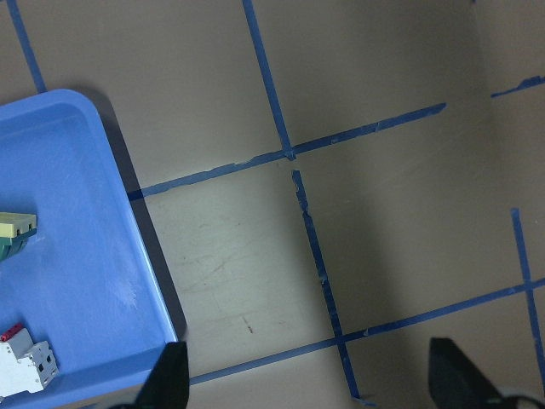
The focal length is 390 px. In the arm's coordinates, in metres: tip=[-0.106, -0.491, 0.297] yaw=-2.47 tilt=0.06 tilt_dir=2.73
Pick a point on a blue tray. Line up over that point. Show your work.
Blue tray: pixel (80, 285)
Going straight down, the gripper lands at: (278, 213)
Error right in the image ≈ -0.233 m
Error up in the image ≈ -0.083 m
Image right, in the arm's axes = (cos(yaw), sin(yaw)) = (cos(-2.47), sin(-2.47)) = (-0.783, -0.622)
Image up, in the arm's axes = (-sin(yaw), cos(yaw)) = (0.622, -0.783)
Move = error right × image right + error up × image up = -0.233 × (-0.783, -0.622) + (-0.083) × (0.622, -0.783) = (0.131, 0.210) m
Target = tip + move = (-0.106, -0.491) + (0.131, 0.210) = (0.025, -0.281) m
Length of the move = √(0.131² + 0.210²) = 0.248 m
Already lined up (within 0.02 m)? 0.248 ≥ 0.02, so no
